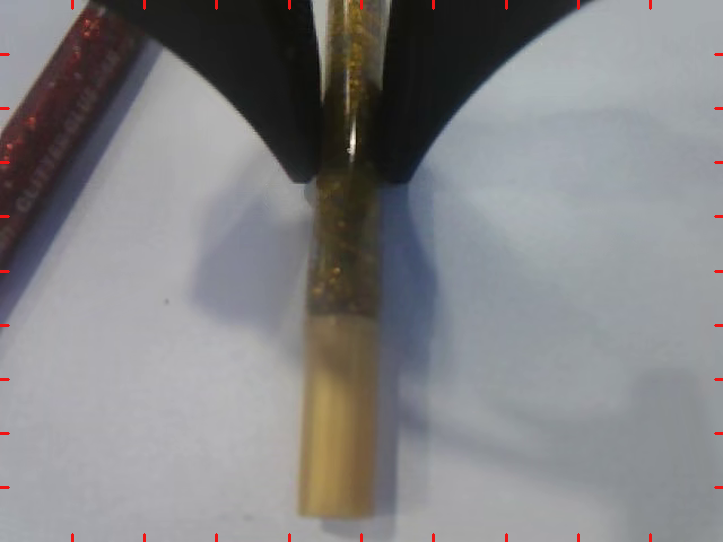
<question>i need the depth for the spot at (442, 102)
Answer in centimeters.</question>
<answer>Approximately 8.5 cm.</answer>
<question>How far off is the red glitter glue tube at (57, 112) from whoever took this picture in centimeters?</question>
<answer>Approximately 12.6 cm.</answer>
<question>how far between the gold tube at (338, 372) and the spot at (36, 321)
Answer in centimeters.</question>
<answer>Approximately 6.5 cm.</answer>
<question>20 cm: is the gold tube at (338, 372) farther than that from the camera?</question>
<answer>No.</answer>
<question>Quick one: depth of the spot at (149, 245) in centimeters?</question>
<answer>Approximately 12.0 cm.</answer>
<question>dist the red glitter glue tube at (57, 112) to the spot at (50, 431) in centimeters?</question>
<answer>Approximately 7.1 cm.</answer>
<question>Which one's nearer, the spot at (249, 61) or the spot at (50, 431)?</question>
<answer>The spot at (249, 61).</answer>
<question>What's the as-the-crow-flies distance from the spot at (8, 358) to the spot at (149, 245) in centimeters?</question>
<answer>Approximately 3.5 cm.</answer>
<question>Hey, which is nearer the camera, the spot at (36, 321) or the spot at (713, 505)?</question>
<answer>The spot at (713, 505).</answer>
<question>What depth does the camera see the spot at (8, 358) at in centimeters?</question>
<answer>Approximately 11.2 cm.</answer>
